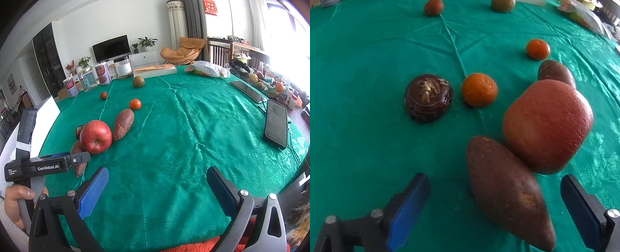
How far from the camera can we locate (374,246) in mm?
53

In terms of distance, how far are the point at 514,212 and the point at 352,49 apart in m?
0.257

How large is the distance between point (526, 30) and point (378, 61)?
251 mm

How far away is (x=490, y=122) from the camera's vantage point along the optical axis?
161mm

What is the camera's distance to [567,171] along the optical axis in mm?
143

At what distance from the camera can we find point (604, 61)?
0.961 ft

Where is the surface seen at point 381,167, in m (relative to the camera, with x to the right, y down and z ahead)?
(-0.064, 0.031, 0.126)

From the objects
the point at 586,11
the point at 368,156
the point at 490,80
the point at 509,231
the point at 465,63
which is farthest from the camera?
the point at 586,11

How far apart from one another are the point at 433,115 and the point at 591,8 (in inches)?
89.81

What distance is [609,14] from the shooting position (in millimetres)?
1804

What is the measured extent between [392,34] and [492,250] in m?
0.269

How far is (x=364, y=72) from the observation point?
17.4 centimetres

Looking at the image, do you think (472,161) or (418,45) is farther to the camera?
(418,45)

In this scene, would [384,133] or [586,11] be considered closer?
[384,133]

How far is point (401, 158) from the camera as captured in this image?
132mm

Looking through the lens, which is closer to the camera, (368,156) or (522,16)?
(368,156)

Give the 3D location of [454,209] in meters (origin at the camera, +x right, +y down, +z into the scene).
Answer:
(-0.009, 0.058, 0.117)

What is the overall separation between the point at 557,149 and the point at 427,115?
0.320 feet

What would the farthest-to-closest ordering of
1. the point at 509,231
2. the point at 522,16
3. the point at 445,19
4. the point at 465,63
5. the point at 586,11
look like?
the point at 586,11 → the point at 522,16 → the point at 445,19 → the point at 465,63 → the point at 509,231

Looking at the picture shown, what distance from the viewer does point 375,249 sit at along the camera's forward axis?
52mm

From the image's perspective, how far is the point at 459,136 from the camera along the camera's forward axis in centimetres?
14.9

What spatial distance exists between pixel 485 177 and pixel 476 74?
9.4 centimetres

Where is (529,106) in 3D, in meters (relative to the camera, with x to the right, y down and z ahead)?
(0.039, -0.012, 0.106)
